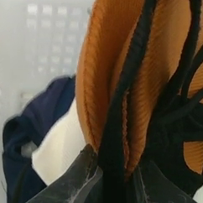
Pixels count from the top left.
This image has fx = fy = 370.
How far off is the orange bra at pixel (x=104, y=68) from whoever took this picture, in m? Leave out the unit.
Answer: 0.118
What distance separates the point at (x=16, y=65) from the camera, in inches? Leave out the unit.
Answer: 11.8
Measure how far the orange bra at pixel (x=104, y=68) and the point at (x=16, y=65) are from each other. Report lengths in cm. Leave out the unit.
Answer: 19.5
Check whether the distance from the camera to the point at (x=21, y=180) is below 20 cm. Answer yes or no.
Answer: no
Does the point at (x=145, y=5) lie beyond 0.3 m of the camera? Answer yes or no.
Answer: no
